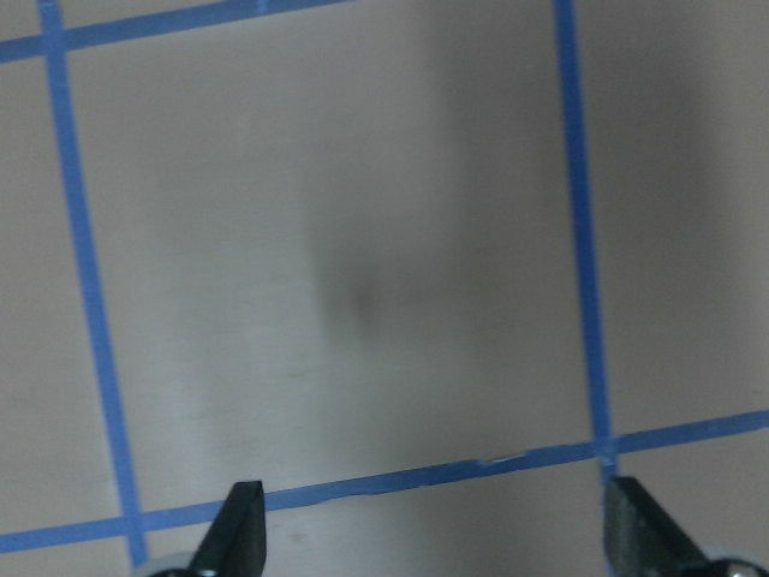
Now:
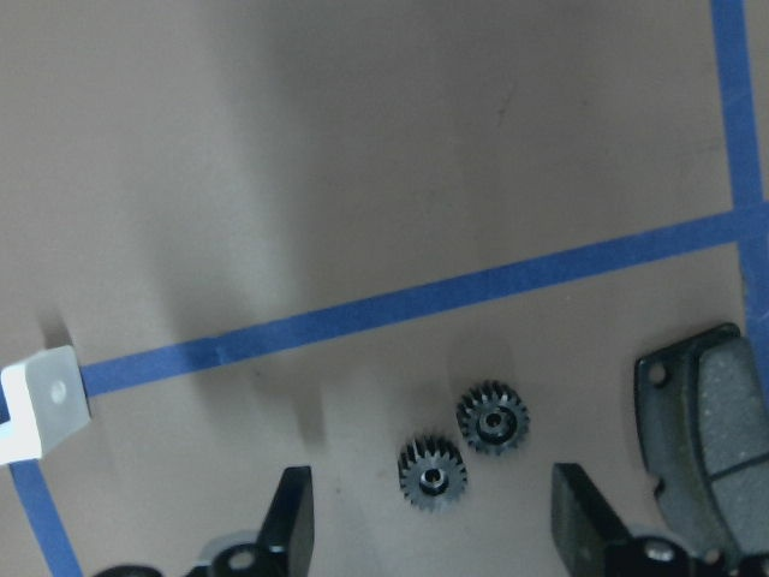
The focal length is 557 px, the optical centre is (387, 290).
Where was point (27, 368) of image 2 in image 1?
out of view
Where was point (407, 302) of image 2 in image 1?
out of view
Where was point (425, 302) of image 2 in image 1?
out of view
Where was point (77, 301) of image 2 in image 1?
out of view
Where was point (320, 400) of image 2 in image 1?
out of view
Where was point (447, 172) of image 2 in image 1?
out of view
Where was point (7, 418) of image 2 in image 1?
out of view
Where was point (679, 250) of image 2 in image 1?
[100, 536]
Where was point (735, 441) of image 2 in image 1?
out of view
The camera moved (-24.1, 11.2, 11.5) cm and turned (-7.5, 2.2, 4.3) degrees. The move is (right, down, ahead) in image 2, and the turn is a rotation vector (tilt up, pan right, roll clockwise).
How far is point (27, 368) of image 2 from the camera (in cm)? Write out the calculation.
In image 1: out of view, so can't triangulate
Depth by eye ~ 14.7 cm
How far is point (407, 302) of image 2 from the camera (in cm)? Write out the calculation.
In image 1: out of view, so can't triangulate
Depth by eye ~ 17.4 cm
